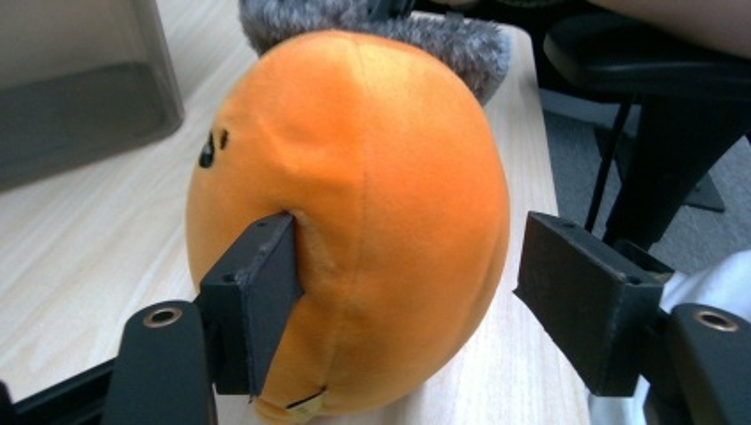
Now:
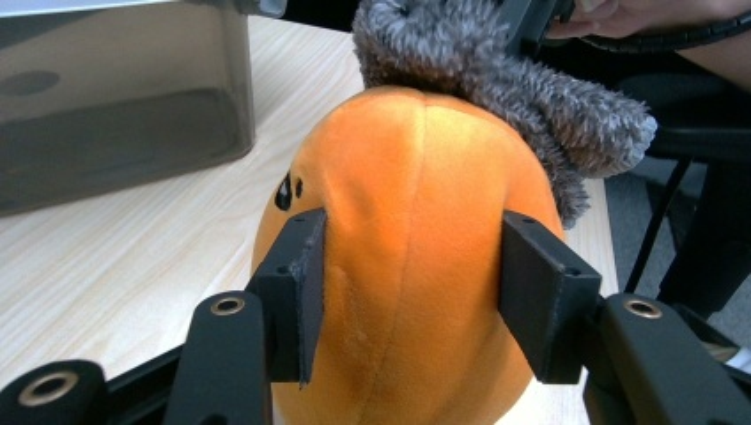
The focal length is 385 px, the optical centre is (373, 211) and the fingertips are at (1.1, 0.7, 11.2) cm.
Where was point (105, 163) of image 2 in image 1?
[12, 154]
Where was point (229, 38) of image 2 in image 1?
[138, 3]
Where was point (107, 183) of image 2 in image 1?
[18, 175]
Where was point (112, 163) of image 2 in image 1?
[20, 153]
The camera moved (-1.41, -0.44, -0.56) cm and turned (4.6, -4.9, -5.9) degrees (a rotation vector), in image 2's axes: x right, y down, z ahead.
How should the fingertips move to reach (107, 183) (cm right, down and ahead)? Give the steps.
In image 1: (18, 175)
Lens distortion: small
With the camera's turn undone = (18, 175) rotated by (-4.6, 4.9, 5.9) degrees = (80, 176)
Shift in x = 80 - 107 = -27 px
Pixels from centre = 80 - 373 = -293 px
Depth = (focal length * move right - pixels from centre * move ahead) / shift = (385 * (-1.41) - (-293) * (-0.56)) / (-27) = (-542.85 - 164.08) / (-27) = -706.93 / (-27) = 26.2 cm
Right of the camera: about -18.4 cm
Down from the camera: about -2.0 cm
Offset = (right, down, depth) - fingertips = (-18.4, -2.0, 26.2) - (1.1, 0.7, 11.2) = (-19.5, -2.7, 15.0) cm
If I closed now, would that point be between the fingertips? no
